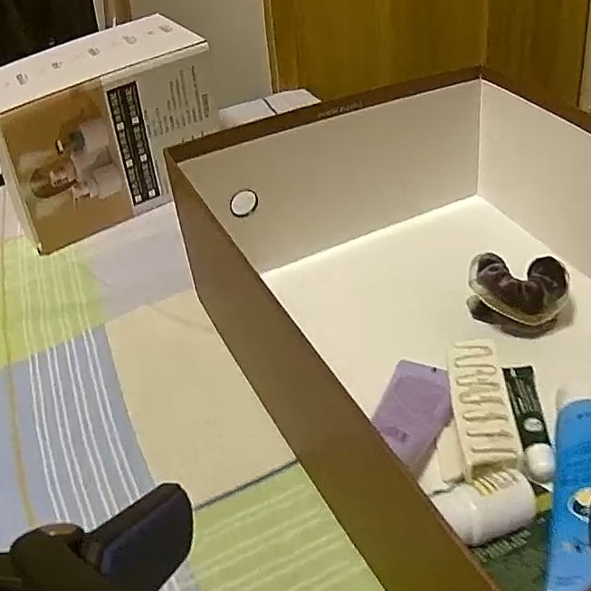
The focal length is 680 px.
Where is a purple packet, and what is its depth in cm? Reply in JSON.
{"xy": [409, 411], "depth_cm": 35.7}
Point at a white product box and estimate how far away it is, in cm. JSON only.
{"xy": [96, 134], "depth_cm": 48.5}
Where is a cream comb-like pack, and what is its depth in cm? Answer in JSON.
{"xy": [481, 418], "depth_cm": 32.1}
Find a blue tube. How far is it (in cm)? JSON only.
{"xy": [576, 487], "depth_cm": 29.4}
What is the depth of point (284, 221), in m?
0.46
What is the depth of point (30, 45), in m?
1.53
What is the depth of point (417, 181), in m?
0.51
